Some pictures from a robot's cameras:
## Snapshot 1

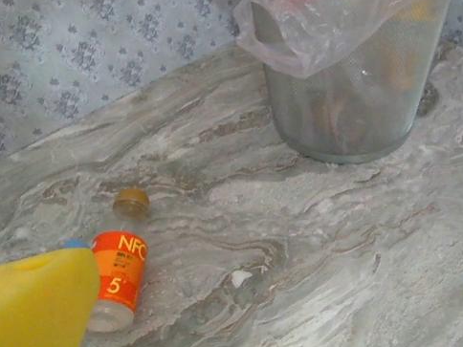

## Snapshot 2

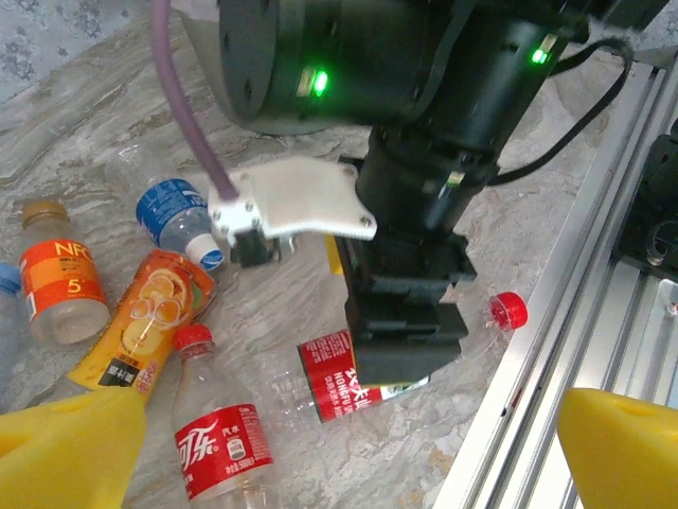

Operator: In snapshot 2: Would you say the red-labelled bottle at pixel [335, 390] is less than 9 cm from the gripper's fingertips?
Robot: no
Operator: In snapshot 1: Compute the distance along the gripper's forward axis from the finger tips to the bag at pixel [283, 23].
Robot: Roughly 28.5 cm ahead of the tips.
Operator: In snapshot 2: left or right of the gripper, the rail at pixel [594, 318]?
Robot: Right for the rail at pixel [594, 318].
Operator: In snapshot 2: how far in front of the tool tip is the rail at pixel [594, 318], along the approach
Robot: Looks like 25.9 cm.
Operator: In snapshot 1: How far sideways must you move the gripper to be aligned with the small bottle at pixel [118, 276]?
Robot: It's 15.5 cm left.
